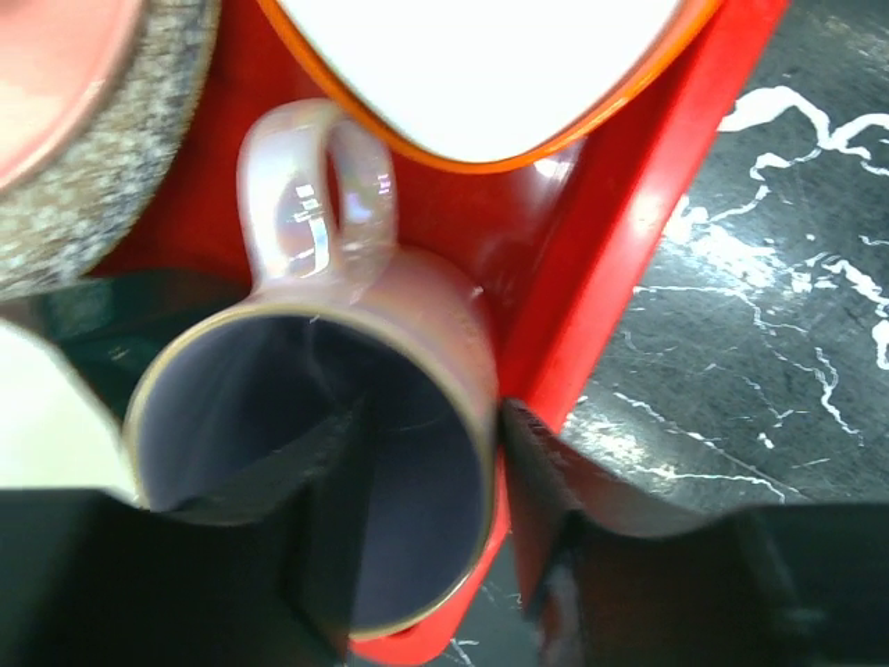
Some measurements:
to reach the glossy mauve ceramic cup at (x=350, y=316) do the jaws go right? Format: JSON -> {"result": false}
